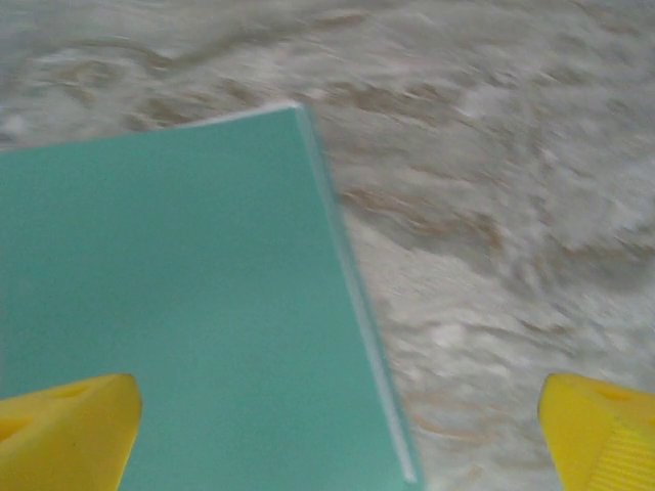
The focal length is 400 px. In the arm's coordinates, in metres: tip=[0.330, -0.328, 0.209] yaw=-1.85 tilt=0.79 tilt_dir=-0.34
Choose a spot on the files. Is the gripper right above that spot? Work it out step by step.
Files: at (360, 307)
Where the gripper would land: (322, 393)
Error right in the image ~ 0.027 m
Error up in the image ~ 0.059 m
Image right, in the arm's axes = (cos(yaw), sin(yaw)) = (cos(-1.85), sin(-1.85)) = (-0.276, -0.961)
Image up, in the arm's axes = (-sin(yaw), cos(yaw)) = (0.961, -0.276)
Move = error right * image right + error up * image up = 0.027 * (-0.276, -0.961) + 0.059 * (0.961, -0.276) = (0.049, -0.042) m
Target = tip + move = (0.330, -0.328) + (0.049, -0.042) = (0.379, -0.370) m
Length of the move = sqrt(0.049**2 + (-0.042)**2) = 0.065 m
Lined up (within 0.02 m)? 0.065 >= 0.02, so no
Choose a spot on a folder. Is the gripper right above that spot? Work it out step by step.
Folder: at (174, 317)
Where the gripper would land: (322, 393)
Error right in the image ~ -0.105 m
Error up in the image ~ 0.049 m
Image right, in the arm's axes = (cos(yaw), sin(yaw)) = (cos(-1.85), sin(-1.85)) = (-0.276, -0.961)
Image up, in the arm's axes = (-sin(yaw), cos(yaw)) = (0.961, -0.276)
Move = error right * image right + error up * image up = -0.105 * (-0.276, -0.961) + 0.049 * (0.961, -0.276) = (0.076, 0.087) m
Target = tip + move = (0.330, -0.328) + (0.076, 0.087) = (0.406, -0.241) m
Length of the move = sqrt(0.076**2 + 0.087**2) = 0.116 m
Lined up (within 0.02 m)? 0.116 >= 0.02, so no
